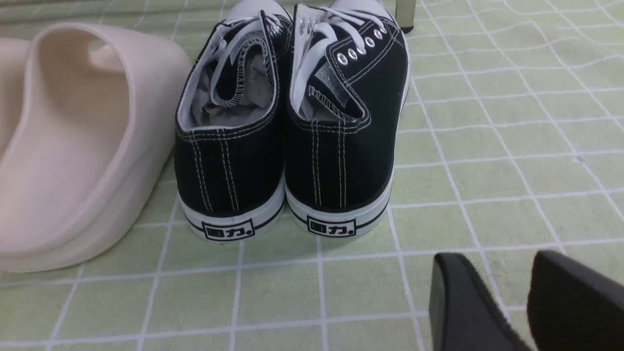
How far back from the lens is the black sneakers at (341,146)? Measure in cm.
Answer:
24.2 centimetres
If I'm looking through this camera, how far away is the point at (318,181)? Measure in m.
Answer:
0.258 metres
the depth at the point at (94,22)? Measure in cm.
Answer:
54.2 centimetres
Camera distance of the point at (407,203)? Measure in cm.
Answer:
30.1 centimetres
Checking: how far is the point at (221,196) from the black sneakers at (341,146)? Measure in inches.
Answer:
3.1 inches
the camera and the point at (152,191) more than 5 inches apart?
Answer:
yes
